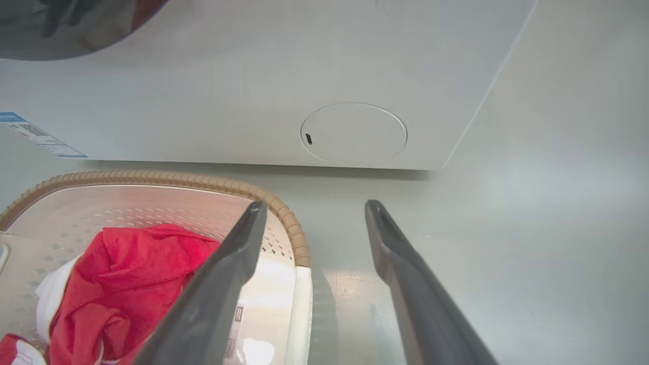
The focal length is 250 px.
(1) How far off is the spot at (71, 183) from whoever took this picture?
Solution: 0.232m
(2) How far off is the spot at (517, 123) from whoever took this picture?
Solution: 0.354m
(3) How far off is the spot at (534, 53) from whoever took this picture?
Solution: 0.409m
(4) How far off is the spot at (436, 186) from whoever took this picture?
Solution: 0.330m
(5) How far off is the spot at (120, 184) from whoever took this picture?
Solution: 0.240m
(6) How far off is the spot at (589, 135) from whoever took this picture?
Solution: 0.328m
